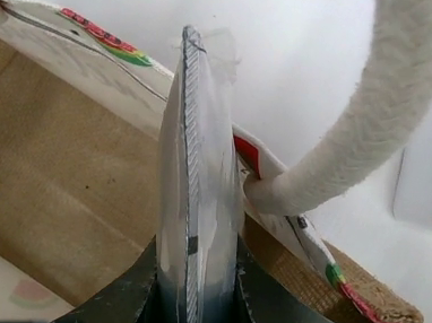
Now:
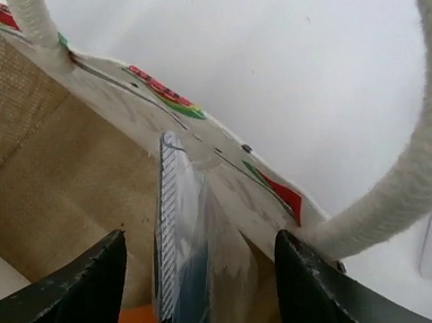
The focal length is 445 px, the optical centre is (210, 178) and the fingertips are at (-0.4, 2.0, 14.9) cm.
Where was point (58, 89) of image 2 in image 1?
[3, 47]
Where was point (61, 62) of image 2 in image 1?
out of view
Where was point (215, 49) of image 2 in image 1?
out of view
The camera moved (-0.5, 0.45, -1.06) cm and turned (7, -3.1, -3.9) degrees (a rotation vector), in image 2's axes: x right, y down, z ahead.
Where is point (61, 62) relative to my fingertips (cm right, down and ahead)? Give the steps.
Same point in image 1: out of view, so can't triangulate
Depth ~ 16.2 cm
Right of the camera = (x - centre x) * depth / focal length = (61 - 210) * 16.2 / 445 = -5.4 cm
Down from the camera = (y - centre y) * depth / focal length = (62 - 178) * 16.2 / 445 = -4.2 cm
From the fingertips = (right, down, depth) - fingertips = (-5.4, -4.2, 16.2) - (-0.4, 2.0, 14.9) = (-5.0, -6.2, 1.3) cm
Would the fingertips close on that exact spot? no
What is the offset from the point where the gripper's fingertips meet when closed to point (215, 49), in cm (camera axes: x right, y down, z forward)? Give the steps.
Same point in image 1: out of view, so can't triangulate
Depth ~ 29.2 cm
Right of the camera = (x - centre x) * depth / focal length = (215 - 210) * 29.2 / 445 = 0.3 cm
Down from the camera = (y - centre y) * depth / focal length = (49 - 178) * 29.2 / 445 = -8.5 cm
From the fingertips = (right, down, depth) - fingertips = (0.3, -8.5, 29.2) - (-0.4, 2.0, 14.9) = (0.7, -10.5, 14.3) cm
Would the fingertips close on that exact spot? no
